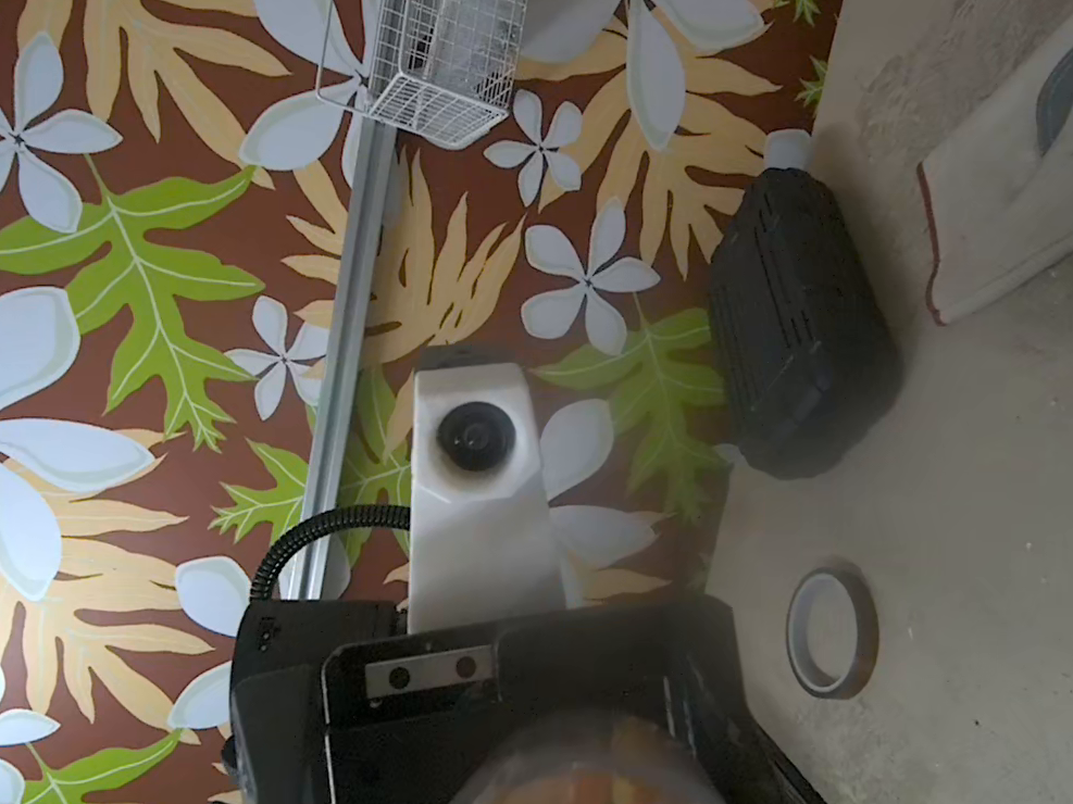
Q: If a crop mistakenly cut the black textured case at (809,356) out of the photo, which half was kept, left or right?
(1) left
(2) right
A: 1
Q: Which vertical rule-of-thirds line is the black textured case at (809,356) nearer to: left or right?
(1) right
(2) left
A: 1
